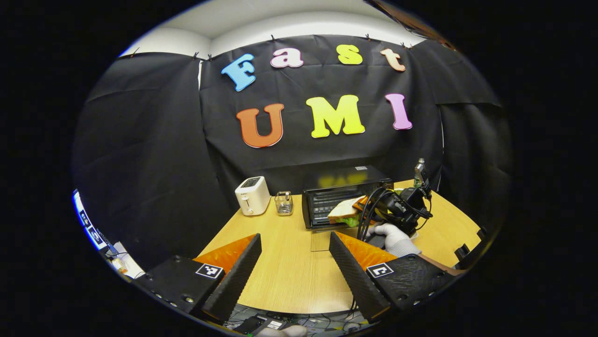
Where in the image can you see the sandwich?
(344, 214)

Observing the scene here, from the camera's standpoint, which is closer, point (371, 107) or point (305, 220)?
point (305, 220)

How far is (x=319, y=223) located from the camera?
1.811 feet

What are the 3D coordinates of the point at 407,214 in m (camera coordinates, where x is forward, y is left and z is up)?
(0.227, -0.220, -0.098)

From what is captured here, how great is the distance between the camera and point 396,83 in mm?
742

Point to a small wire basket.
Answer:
[284, 204]

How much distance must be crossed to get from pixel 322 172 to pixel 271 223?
0.353m

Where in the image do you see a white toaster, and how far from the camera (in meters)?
[252, 196], 0.681 meters

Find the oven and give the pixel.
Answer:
(343, 194)

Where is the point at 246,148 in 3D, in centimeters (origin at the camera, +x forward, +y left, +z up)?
(94.1, 33.5, 17.2)

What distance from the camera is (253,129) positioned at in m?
0.918

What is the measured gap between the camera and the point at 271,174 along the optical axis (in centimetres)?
96.7

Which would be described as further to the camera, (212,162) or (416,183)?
(212,162)

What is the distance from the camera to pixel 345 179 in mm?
543

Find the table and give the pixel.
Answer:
[285,262]

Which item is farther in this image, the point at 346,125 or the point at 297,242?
the point at 346,125

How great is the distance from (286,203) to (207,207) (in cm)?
57.9

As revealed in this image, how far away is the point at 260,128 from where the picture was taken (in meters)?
0.918

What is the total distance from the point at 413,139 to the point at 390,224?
955mm

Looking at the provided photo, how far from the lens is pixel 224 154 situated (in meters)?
0.947

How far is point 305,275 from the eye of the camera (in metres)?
0.333

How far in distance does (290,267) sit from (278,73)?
3.932 feet
